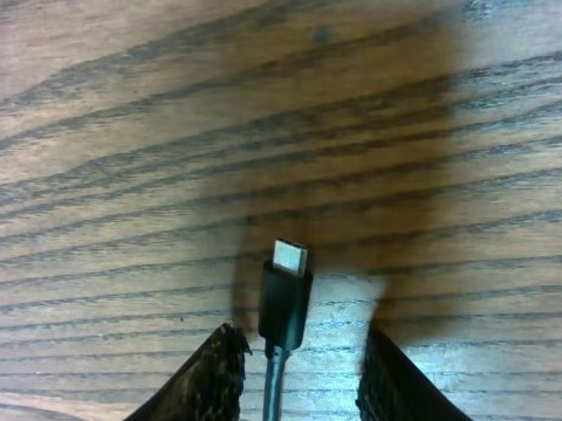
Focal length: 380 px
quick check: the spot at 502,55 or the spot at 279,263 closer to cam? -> spot at 502,55
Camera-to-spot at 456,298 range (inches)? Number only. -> 3.4
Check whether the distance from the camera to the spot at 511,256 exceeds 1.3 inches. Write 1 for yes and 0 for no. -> 1
